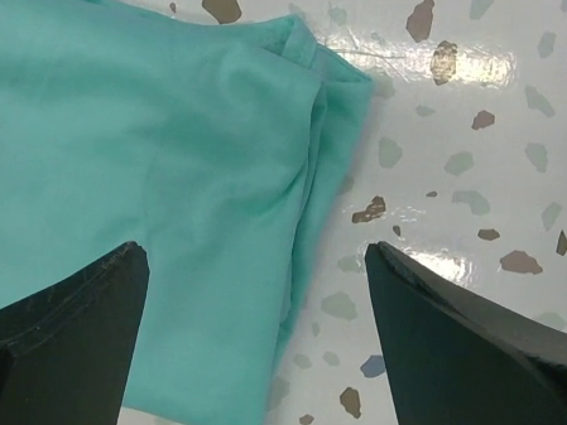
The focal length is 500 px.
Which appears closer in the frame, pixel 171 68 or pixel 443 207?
pixel 171 68

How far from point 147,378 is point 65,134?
0.451 ft

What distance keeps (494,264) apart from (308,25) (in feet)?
0.505

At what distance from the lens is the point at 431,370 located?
98mm

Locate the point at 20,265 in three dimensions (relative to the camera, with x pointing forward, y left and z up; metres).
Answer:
(0.261, 0.142, -0.029)

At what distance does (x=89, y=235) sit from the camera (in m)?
0.252

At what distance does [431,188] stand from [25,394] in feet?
0.717

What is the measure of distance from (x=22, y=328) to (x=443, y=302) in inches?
2.98

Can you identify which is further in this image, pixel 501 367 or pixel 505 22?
pixel 505 22

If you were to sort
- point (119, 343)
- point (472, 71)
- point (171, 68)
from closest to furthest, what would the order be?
point (119, 343) → point (171, 68) → point (472, 71)

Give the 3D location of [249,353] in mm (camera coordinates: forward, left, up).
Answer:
(260, 18, -73)

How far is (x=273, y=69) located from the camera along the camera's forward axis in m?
0.219

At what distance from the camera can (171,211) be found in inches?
9.55

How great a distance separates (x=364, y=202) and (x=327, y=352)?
0.088m

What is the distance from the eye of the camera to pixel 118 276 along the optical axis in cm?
11.9

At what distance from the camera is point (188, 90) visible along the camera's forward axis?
0.732 ft

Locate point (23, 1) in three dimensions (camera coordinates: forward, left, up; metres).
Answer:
(0.224, 0.123, 0.100)

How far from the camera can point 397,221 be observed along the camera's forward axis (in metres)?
0.261

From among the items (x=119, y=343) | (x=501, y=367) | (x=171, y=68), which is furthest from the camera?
(x=171, y=68)

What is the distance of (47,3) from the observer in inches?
8.89

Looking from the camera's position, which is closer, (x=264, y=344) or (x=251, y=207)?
(x=251, y=207)

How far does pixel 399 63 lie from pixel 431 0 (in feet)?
0.106

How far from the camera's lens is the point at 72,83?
22.9 centimetres
